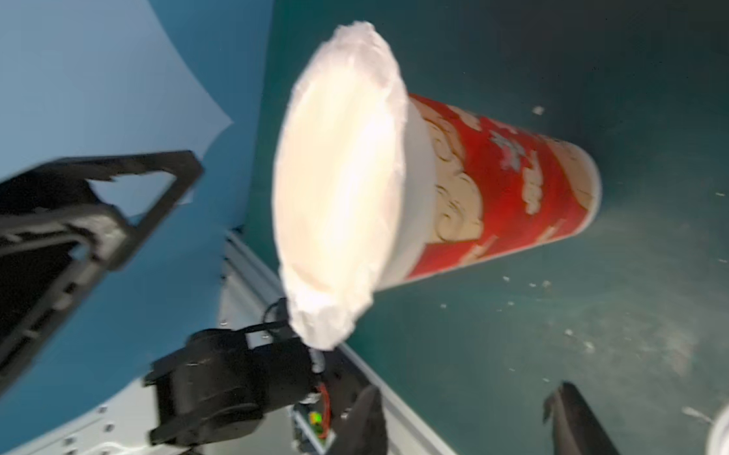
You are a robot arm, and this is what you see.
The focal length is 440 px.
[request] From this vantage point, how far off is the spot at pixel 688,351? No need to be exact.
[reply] Roughly 22 cm.
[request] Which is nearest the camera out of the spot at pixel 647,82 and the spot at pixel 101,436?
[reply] The spot at pixel 647,82, I think.
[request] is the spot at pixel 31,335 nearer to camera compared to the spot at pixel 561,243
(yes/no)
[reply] yes
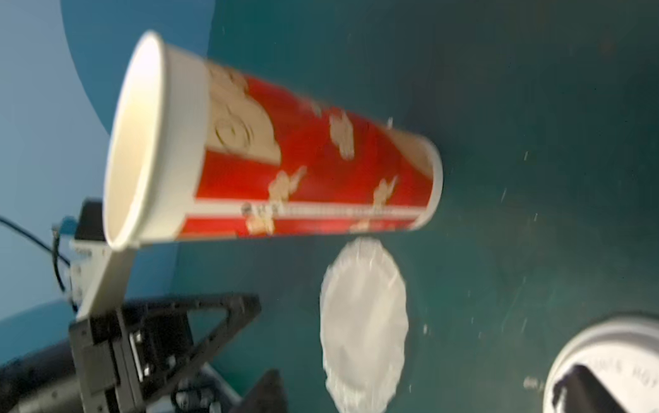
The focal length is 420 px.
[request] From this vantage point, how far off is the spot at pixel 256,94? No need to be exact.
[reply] Roughly 21 cm.
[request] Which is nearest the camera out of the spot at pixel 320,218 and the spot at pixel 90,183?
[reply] The spot at pixel 320,218, I think.
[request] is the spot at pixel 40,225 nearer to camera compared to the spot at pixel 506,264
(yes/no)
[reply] no
